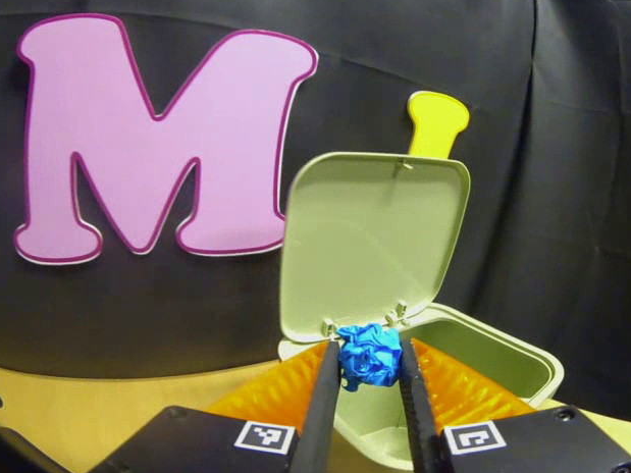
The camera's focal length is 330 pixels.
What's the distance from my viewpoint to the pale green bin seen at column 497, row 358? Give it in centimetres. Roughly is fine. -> 28 cm
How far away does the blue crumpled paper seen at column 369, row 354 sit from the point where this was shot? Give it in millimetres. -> 131 mm
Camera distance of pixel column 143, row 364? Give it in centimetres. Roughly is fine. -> 42 cm
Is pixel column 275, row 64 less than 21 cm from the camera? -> Nope
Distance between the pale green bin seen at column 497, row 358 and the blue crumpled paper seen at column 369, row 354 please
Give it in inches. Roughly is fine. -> 9 in
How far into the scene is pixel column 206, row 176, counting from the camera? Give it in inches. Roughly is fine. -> 14 in
